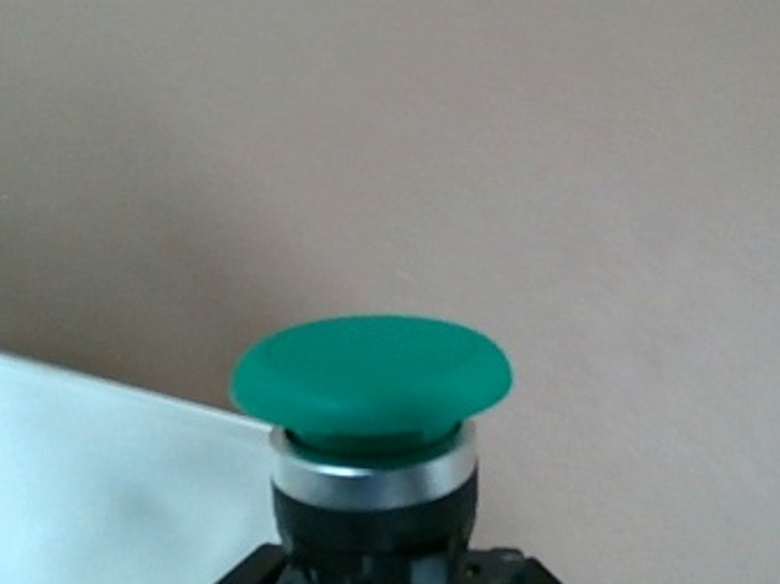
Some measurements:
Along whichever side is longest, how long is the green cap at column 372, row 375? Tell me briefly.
At full length, the green cap at column 372, row 375 measures close to 1.6 inches.
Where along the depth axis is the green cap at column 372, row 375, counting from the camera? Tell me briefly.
Measured from the camera, the green cap at column 372, row 375 is 5.1 inches away.
